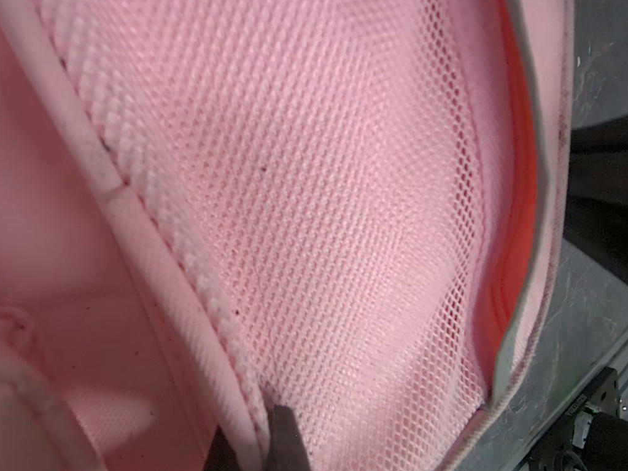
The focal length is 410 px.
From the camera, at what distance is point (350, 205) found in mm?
90

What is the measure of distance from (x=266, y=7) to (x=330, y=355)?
0.228 feet

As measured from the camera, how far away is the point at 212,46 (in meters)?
0.067

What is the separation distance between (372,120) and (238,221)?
36mm

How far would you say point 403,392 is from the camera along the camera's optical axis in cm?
11.8

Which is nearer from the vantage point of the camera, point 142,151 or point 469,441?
point 142,151

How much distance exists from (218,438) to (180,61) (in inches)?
2.52

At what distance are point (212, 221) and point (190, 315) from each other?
1.6cm

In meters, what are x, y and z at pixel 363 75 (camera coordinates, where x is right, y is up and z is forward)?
(0.009, 0.031, 0.085)

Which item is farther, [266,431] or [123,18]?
[266,431]

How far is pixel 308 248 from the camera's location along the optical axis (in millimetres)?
86

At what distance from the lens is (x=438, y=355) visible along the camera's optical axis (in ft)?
0.404

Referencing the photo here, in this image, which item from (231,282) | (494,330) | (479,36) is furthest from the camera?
(494,330)

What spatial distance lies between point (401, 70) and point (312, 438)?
0.080m

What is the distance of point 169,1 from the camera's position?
6.1 centimetres

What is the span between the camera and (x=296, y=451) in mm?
79

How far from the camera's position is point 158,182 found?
5.8 cm

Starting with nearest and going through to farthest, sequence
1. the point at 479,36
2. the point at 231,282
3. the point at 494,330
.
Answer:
the point at 231,282 → the point at 479,36 → the point at 494,330

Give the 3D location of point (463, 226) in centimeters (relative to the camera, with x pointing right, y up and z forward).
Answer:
(3.9, 0.3, 11.7)

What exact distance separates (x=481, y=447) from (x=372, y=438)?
320 millimetres

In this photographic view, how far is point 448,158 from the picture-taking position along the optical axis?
10.8 cm

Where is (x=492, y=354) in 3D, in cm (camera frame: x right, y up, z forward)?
(5.4, -3.4, 14.2)

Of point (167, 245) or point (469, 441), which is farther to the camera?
point (469, 441)
